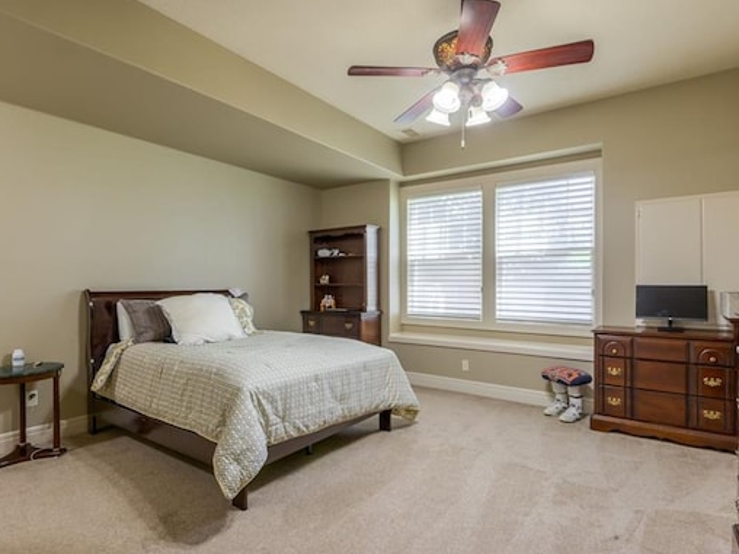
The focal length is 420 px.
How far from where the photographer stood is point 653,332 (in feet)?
10.4

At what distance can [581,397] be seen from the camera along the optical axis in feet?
12.1

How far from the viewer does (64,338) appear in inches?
131

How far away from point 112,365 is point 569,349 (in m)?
3.93

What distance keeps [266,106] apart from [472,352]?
3100mm

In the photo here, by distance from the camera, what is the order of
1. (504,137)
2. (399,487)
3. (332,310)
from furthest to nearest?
(332,310) > (504,137) > (399,487)

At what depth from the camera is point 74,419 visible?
11.1 ft

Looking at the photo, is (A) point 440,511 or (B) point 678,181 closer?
(A) point 440,511

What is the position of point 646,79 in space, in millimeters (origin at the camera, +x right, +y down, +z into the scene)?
(2223, -1584, 3358)

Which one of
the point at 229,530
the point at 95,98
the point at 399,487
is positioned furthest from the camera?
the point at 95,98

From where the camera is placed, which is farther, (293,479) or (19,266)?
(19,266)

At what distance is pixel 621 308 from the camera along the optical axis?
364cm

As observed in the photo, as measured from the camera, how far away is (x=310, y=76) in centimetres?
338

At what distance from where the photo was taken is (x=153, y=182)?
153 inches

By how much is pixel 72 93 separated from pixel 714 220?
15.6ft

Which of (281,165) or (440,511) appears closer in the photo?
(440,511)

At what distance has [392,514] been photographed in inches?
84.5

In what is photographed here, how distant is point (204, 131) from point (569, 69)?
292 cm

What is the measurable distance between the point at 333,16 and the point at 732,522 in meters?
3.50

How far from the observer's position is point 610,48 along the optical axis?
2.92m

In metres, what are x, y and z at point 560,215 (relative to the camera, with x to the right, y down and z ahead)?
(1.90, -0.60, 4.15)

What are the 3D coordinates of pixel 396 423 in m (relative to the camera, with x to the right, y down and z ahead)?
(0.23, 1.23, 3.52)

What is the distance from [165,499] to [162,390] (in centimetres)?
65
